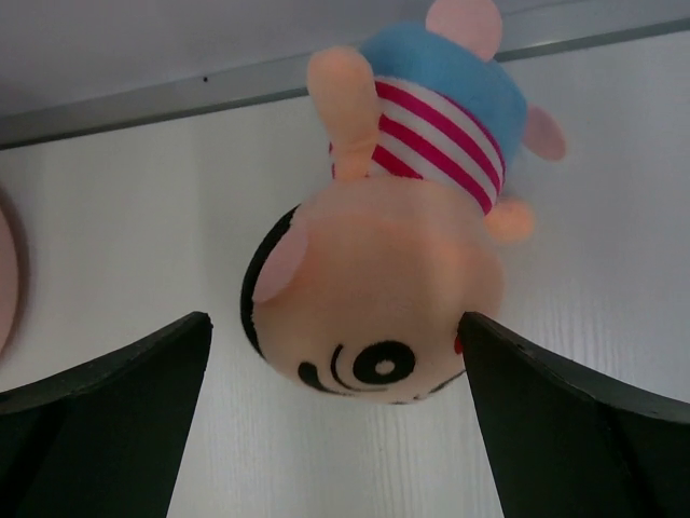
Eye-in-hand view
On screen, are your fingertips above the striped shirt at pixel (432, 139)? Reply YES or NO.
NO.
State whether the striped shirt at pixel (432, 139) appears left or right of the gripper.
right
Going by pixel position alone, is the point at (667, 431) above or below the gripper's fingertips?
Below.
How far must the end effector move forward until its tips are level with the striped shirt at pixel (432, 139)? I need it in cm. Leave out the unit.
5.0
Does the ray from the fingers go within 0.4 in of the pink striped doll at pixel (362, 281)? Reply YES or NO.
NO.
